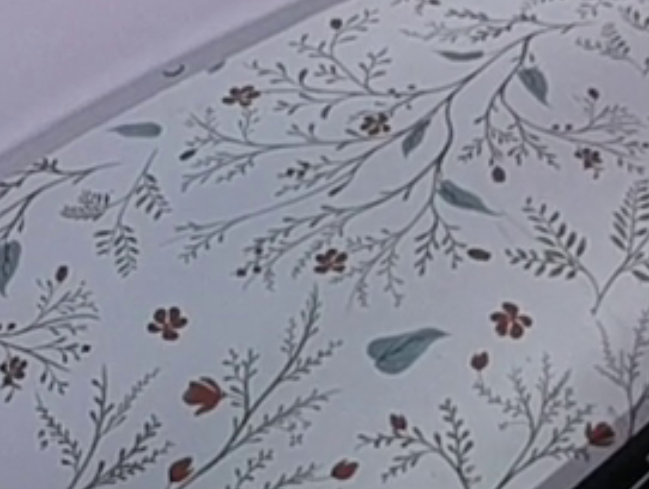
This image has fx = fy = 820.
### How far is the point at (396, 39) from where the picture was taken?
From the viewpoint of this photo, the point at (396, 39) is 0.453 metres away.

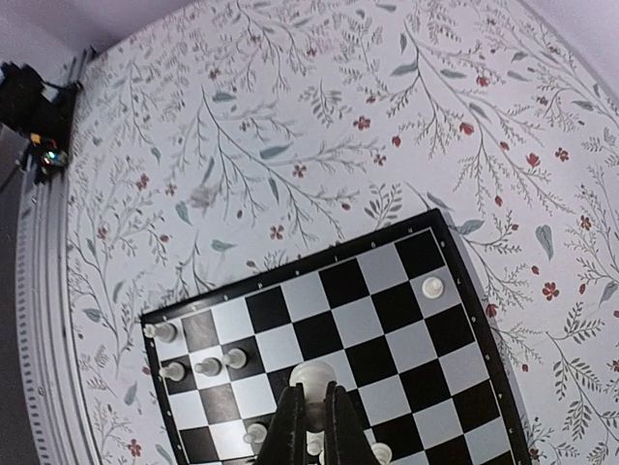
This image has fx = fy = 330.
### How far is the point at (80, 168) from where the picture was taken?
From the viewpoint of this photo, the point at (80, 168) is 0.375 metres away.

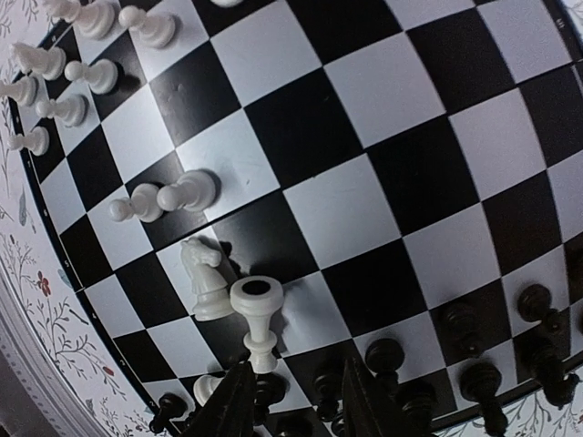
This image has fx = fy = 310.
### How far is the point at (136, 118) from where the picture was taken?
From the viewpoint of this photo, the point at (136, 118) is 0.114 metres away.

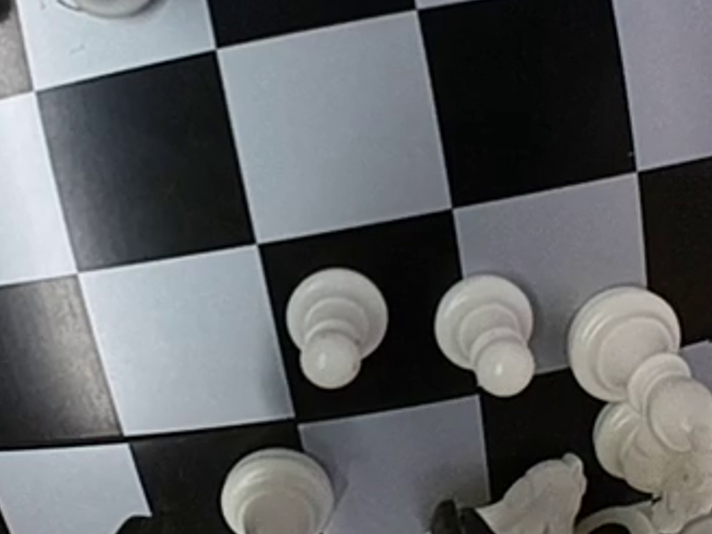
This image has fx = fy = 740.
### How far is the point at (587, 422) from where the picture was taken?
From the viewpoint of this photo, the point at (587, 422) is 0.128 metres away.

